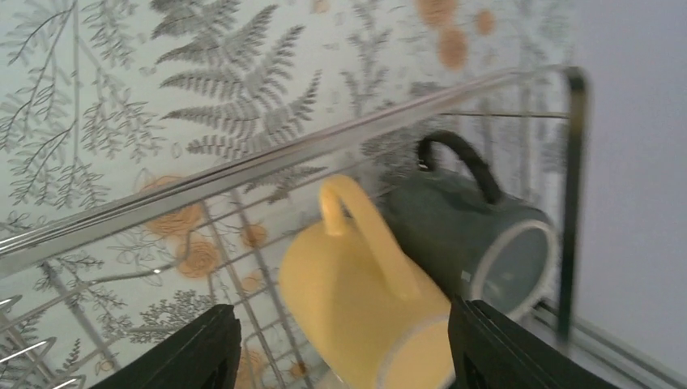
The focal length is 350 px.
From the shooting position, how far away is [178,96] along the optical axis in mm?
202

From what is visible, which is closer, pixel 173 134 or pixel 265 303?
pixel 173 134

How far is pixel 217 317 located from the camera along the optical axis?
83 mm

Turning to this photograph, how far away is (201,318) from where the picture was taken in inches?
3.15

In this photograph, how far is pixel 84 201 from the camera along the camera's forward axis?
196 millimetres

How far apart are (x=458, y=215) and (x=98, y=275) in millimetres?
222

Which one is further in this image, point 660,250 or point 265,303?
point 660,250

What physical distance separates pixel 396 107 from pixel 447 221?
101 mm

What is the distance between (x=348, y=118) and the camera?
0.838ft

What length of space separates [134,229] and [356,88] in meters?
0.174

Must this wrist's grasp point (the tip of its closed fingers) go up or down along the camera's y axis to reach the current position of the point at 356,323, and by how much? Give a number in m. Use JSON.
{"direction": "down", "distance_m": 0.027}

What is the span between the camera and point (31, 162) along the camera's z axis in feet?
0.592

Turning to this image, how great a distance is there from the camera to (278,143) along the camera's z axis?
0.237 m

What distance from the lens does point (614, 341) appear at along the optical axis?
0.417 metres

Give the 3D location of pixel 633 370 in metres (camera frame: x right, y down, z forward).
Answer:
(0.327, 0.196, 0.391)

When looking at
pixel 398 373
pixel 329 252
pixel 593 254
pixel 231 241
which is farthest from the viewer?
pixel 593 254

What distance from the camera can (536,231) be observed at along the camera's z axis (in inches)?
8.11

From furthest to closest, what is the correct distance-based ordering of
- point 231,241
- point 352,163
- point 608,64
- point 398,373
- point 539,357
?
1. point 608,64
2. point 352,163
3. point 231,241
4. point 398,373
5. point 539,357

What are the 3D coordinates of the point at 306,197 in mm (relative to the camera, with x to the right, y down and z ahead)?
(-28, 0, 259)

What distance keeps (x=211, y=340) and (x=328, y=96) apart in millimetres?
195

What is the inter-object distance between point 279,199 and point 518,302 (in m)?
0.174

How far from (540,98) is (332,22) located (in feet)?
0.763

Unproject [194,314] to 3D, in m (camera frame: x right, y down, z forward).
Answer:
(-0.107, 0.083, 0.246)

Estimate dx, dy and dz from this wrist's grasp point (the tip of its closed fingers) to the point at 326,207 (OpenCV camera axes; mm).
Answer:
(-13, -28, 120)

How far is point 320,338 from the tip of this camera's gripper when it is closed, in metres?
0.103

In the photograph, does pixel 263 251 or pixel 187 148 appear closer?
pixel 187 148

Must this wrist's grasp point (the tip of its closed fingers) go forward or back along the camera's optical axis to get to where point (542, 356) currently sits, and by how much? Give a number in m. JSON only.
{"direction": "back", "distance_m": 0.033}
